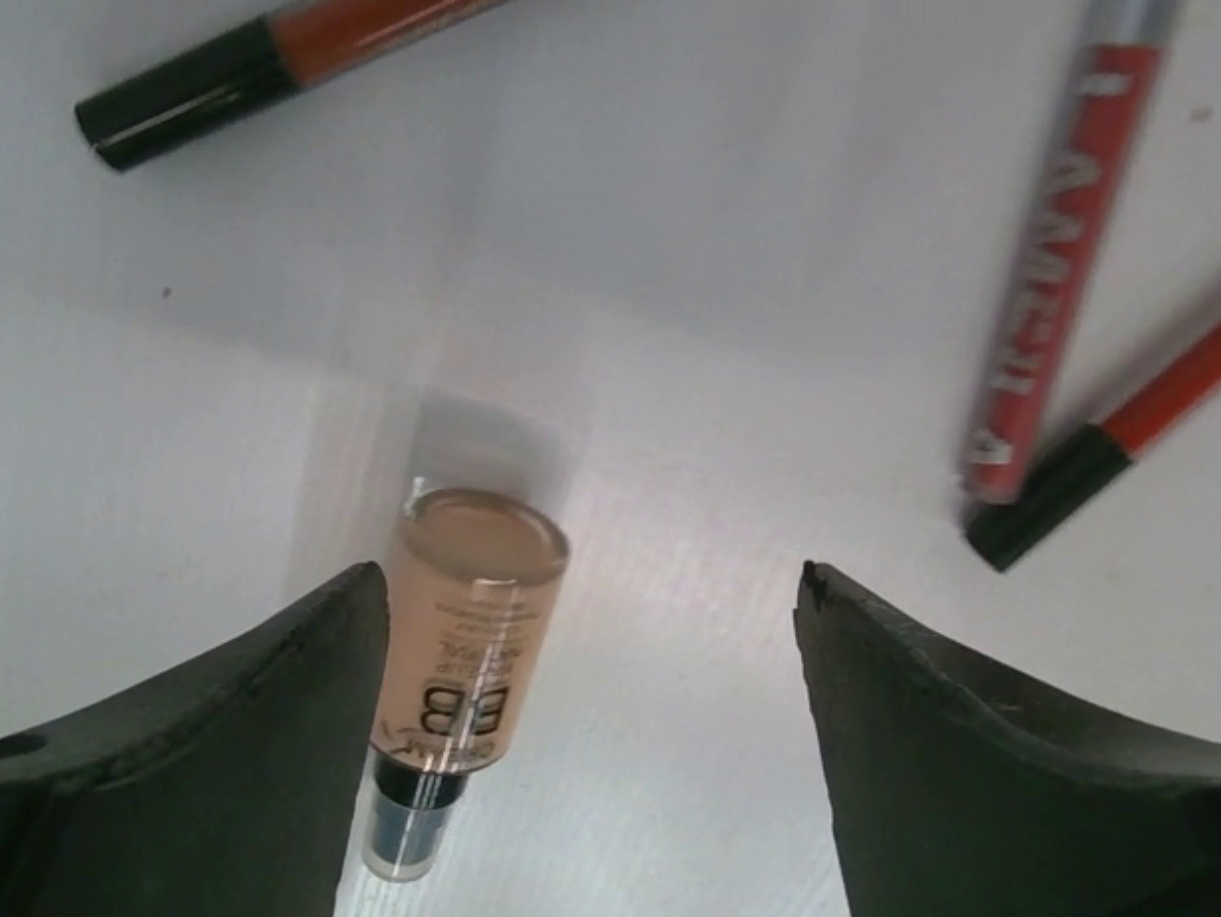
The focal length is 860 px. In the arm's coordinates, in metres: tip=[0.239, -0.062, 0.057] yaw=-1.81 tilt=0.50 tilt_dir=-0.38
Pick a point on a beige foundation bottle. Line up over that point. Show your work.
Beige foundation bottle: pixel (474, 619)
Spot straight below the gripper: (574, 476)
Gap right in the picture ≈ -0.022 m
Gap up in the picture ≈ -0.016 m
Picture right, in the arm's axes = (cos(yaw), sin(yaw)) = (cos(-1.81), sin(-1.81)) = (-0.237, -0.972)
Picture up, in the arm's axes = (-sin(yaw), cos(yaw)) = (0.972, -0.237)
Move = gap right × picture right + gap up × picture up = -0.022 × (-0.237, -0.972) + (-0.016) × (0.972, -0.237) = (-0.010, 0.025) m
Goal = tip + move = (0.239, -0.062) + (-0.010, 0.025) = (0.229, -0.037) m
Distance to move = √((-0.010)² + 0.025²) = 0.027 m
Lined up to begin with (within 0.02 m)? 0.027 ≥ 0.02, so no
